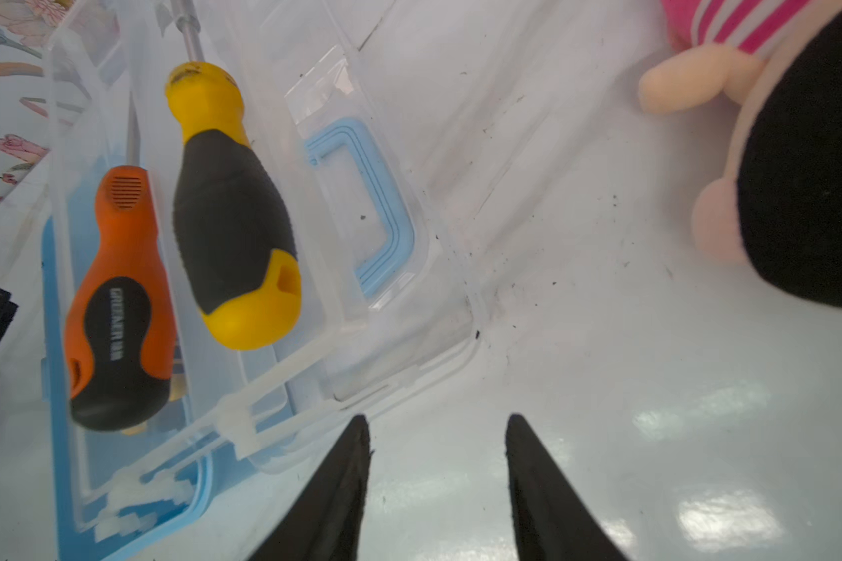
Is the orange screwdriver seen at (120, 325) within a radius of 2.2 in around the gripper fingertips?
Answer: no
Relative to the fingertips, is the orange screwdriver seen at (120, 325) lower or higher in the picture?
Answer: higher
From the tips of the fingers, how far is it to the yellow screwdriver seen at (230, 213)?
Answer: about 3.4 in
